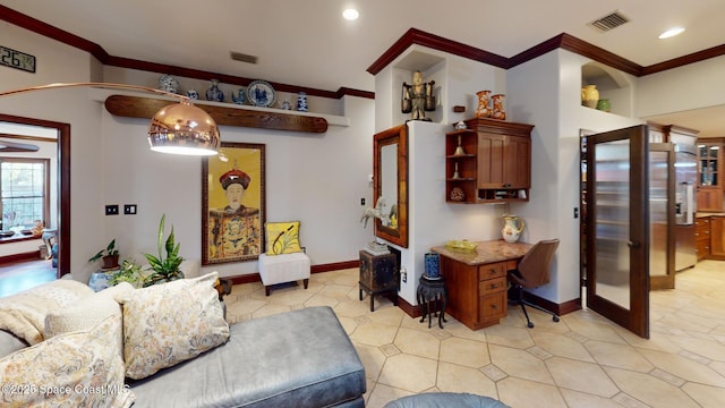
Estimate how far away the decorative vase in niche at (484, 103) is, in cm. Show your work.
Edge pixels: (483, 90), (483, 117)
Actual size ≈ 29.4 cm
Apparent size = 117 - 90 = 27 px
Focal length ≈ 280 px
Depth = focal length · actual size / apparent size = 280 · 29.4 / 27 = 304.9 cm
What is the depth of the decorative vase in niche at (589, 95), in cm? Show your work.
Edge pixels: (590, 84), (590, 108)
Actual size ≈ 27.7 cm
Apparent size = 108 - 84 = 24 px
Depth = focal length · actual size / apparent size = 280 · 27.7 / 24 = 323.2 cm
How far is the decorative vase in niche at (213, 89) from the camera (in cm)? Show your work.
Edge pixels: (215, 80), (215, 101)
Actual size ≈ 29.7 cm
Apparent size = 101 - 80 = 21 px
Depth = focal length · actual size / apparent size = 280 · 29.7 / 21 = 396.0 cm
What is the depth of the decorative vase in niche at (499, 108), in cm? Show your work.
Edge pixels: (498, 93), (498, 119)
Actual size ≈ 28.1 cm
Apparent size = 119 - 93 = 26 px
Depth = focal length · actual size / apparent size = 280 · 28.1 / 26 = 302.6 cm
